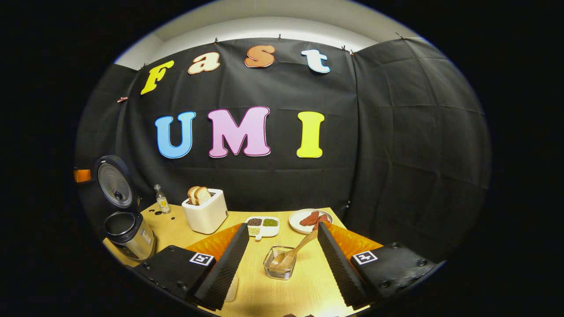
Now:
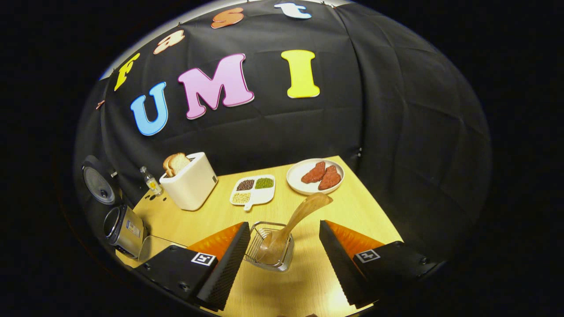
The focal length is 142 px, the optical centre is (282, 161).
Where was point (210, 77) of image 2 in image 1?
[237, 124]
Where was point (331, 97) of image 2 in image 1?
[330, 159]
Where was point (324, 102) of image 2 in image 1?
[324, 162]
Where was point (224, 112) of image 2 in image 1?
[243, 159]
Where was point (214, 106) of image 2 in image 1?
[235, 152]
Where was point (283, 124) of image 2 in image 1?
[288, 177]
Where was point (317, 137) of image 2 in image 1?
[313, 190]
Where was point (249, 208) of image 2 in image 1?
[259, 238]
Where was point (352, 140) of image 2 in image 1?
[343, 194]
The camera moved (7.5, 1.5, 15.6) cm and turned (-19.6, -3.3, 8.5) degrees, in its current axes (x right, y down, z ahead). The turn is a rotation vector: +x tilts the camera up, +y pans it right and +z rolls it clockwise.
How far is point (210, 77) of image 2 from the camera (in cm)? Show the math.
Same point in image 1: (237, 124)
Lens distortion: too large to triangulate
Estimated depth: about 48.2 cm
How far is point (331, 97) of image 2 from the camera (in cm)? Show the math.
Same point in image 1: (330, 159)
Lens distortion: too large to triangulate
Estimated depth: about 62.1 cm
